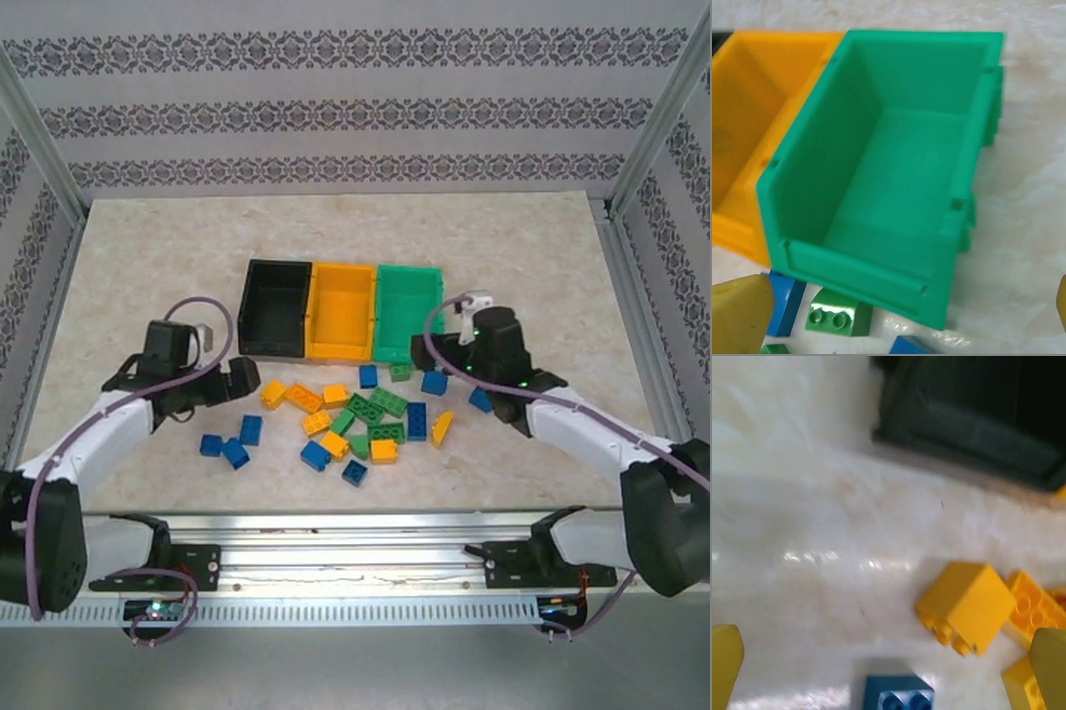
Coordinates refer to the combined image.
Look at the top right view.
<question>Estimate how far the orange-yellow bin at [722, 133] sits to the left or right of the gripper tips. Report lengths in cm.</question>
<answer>17.2 cm to the left</answer>
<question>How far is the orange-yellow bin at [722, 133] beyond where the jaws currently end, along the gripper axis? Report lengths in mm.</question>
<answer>approximately 184 mm</answer>
